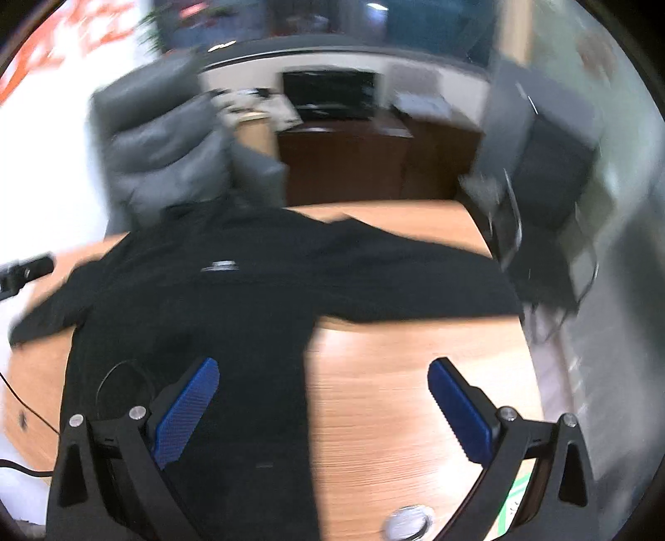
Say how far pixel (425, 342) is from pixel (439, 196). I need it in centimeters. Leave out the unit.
148

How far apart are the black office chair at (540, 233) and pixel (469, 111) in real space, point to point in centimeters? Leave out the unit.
119

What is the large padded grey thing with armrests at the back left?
A grey armchair

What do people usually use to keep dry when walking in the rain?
An umbrella

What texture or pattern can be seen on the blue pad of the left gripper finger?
The blue pad has a fine pattern of small raised ridges or bumps.

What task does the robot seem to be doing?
It seems to be spreading out or folding a black long-sleeved shirt on a table.

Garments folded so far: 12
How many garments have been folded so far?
12 garments

